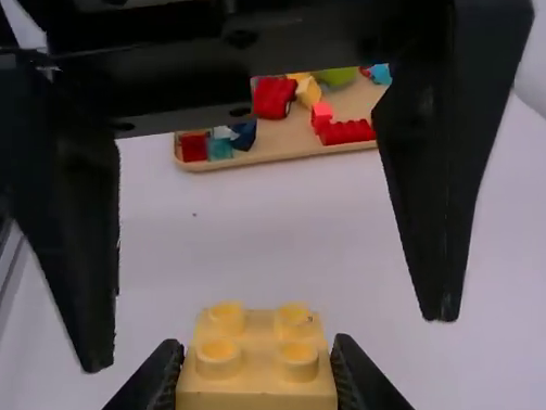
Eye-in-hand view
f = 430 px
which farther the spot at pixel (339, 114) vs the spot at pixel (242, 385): the spot at pixel (339, 114)
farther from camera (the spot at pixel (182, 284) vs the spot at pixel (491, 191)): the spot at pixel (491, 191)
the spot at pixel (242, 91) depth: 13 cm
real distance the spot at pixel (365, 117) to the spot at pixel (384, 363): 37 cm
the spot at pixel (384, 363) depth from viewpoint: 34 cm
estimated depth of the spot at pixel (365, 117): 61 cm
